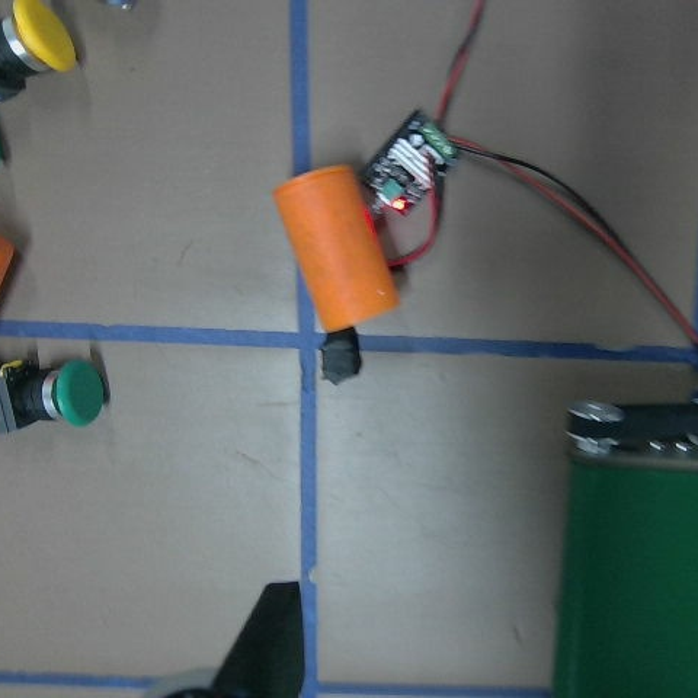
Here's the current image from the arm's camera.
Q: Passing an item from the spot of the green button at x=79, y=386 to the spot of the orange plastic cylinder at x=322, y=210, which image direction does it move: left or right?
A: Right
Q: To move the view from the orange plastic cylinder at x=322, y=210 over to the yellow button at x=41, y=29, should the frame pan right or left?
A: Left
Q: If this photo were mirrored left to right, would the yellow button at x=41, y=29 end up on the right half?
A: Yes
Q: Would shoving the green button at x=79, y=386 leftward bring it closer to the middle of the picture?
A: No
